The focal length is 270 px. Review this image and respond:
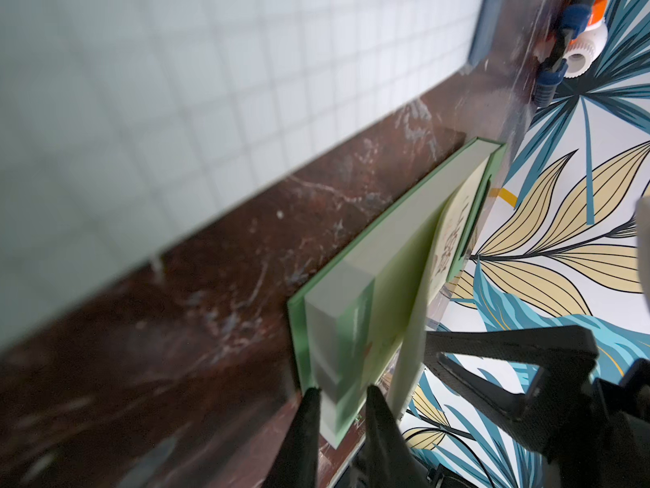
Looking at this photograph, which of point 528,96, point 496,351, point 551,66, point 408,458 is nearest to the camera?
point 408,458

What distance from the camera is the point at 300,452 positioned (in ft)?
0.22

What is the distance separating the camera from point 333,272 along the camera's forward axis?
0.08m

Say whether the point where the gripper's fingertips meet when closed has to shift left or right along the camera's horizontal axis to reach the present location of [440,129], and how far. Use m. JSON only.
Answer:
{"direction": "right", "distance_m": 0.042}

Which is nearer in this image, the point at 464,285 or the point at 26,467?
the point at 26,467

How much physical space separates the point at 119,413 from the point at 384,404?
0.213ft

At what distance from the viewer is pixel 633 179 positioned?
1.270ft

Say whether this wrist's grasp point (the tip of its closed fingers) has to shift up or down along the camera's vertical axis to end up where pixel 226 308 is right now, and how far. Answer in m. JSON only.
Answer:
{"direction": "up", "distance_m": 0.038}

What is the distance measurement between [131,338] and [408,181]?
0.10 metres

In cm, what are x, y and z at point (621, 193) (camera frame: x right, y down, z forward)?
(46.4, -7.4, 39.6)

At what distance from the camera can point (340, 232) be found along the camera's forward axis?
3.19 inches

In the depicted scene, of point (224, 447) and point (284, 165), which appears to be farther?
point (224, 447)

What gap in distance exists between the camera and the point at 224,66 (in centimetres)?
2.6

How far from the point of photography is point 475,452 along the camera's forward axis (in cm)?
54.8

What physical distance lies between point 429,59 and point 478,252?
55.0 centimetres

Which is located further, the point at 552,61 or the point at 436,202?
the point at 552,61

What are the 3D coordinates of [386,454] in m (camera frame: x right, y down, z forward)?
(0.015, 0.047, 0.065)

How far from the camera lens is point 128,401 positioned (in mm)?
48

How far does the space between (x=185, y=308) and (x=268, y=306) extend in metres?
0.02

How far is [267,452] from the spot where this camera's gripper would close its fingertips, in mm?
37

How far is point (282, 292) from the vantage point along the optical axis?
2.76 inches

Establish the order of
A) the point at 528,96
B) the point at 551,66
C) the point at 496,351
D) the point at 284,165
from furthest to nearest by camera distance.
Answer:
the point at 528,96, the point at 551,66, the point at 496,351, the point at 284,165

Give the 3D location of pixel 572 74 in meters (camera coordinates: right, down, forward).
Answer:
(0.279, -0.178, 0.288)

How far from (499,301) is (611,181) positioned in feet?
0.82

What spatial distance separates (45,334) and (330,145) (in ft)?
0.14

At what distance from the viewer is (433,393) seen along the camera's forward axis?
597mm

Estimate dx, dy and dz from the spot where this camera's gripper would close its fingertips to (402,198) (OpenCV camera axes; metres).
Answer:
(0.025, -0.067, 0.010)
